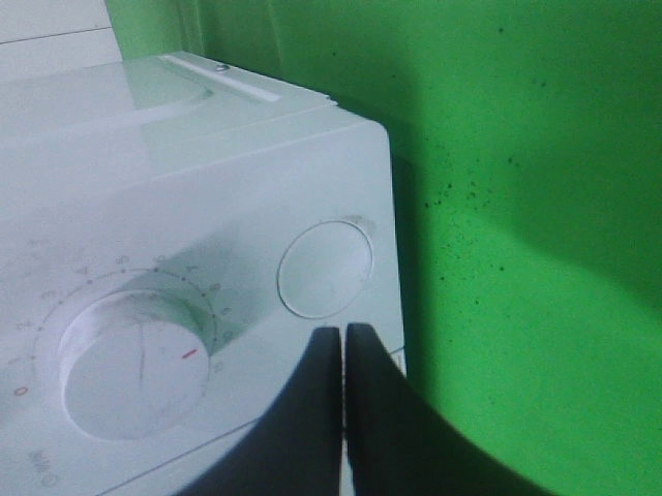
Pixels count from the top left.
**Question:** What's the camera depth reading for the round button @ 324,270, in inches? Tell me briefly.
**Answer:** Depth: 6.6 inches.

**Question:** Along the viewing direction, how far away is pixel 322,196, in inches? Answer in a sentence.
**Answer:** It's roughly 6.2 inches from the lens.

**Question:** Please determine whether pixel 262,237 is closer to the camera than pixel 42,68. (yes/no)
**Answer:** Yes

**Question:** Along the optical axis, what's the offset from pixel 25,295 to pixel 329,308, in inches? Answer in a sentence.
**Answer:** Pixel 329,308 is 1.7 inches farther back.

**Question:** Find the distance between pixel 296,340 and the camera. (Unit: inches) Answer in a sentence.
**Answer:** Its depth is about 6.7 inches.

